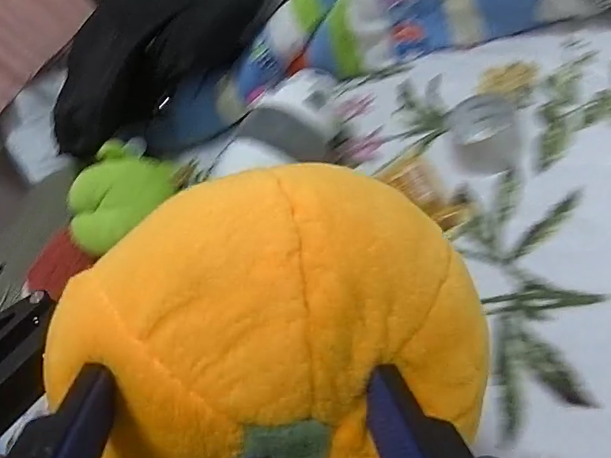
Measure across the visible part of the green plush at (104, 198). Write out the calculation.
True size ≈ 18.3 cm
Edge pixels: (70, 228), (150, 159)
Size in the image = √((150 − 70)² + (228 − 159)²) = 106 px
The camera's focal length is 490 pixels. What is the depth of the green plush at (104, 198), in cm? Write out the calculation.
Depth = focal length × true size ÷ size in the image = 490 × 18.3 ÷ 106 = 84.6 cm
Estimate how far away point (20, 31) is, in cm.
131.3
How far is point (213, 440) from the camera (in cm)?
11.6
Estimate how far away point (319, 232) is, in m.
0.120
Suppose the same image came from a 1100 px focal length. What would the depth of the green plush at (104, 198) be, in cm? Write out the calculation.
Depth = focal length × true size ÷ size in the image = 1100 × 18.3 ÷ 106 = 189.9 cm
